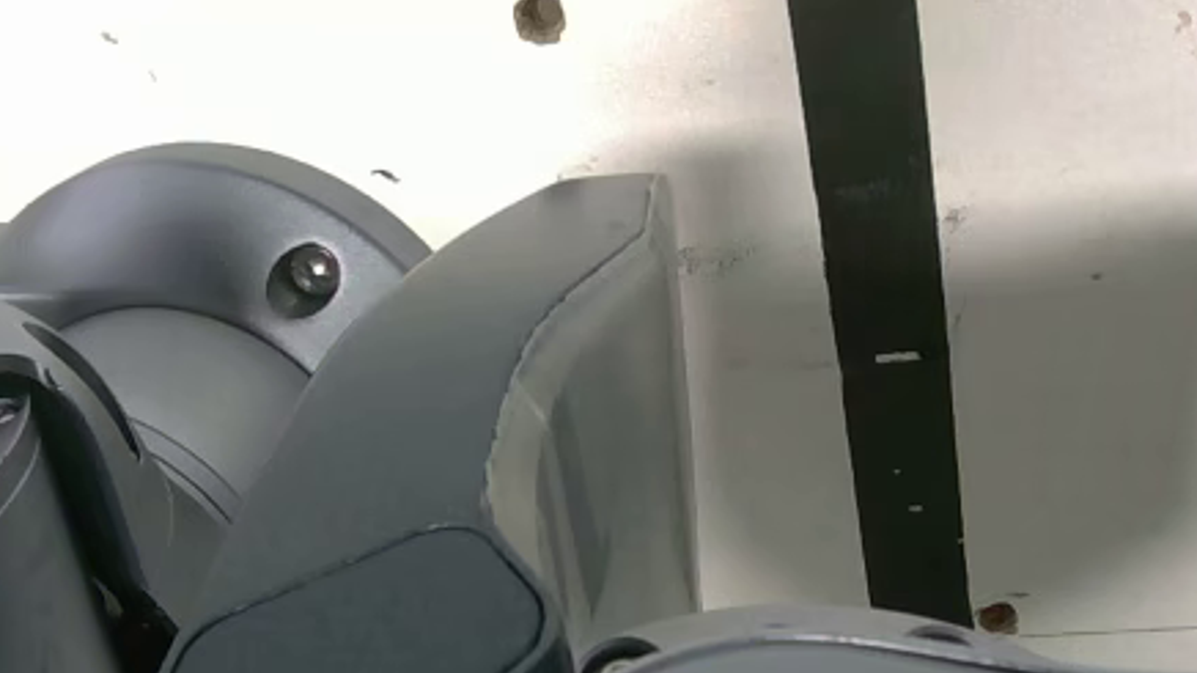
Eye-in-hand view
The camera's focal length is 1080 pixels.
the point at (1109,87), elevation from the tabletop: 0.0 cm
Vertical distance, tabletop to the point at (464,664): 12.8 cm
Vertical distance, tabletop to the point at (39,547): 9.2 cm
